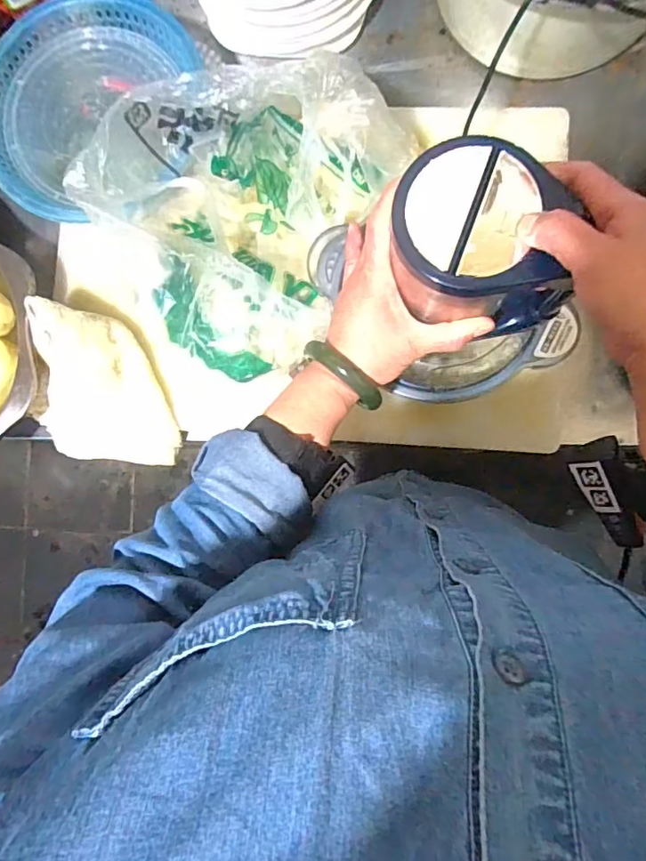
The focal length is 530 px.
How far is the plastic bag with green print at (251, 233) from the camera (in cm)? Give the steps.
Edge pixels: (116, 100), (300, 357)
True size ≈ 29.9 cm
Apparent size = sqrt((300 - 116)^2 + (357 - 100)^2) = 316 px
Distance = focal length * true size / apparent size = 530 * 29.9 / 316 = 50.1 cm
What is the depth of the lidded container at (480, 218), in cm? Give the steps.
Edge pixels: (491, 136), (493, 335)
True size ≈ 14.0 cm
Apparent size = sqrt((493 - 491)^2 + (335 - 136)^2) = 199 px
Distance = focal length * true size / apparent size = 530 * 14.0 / 199 = 37.3 cm
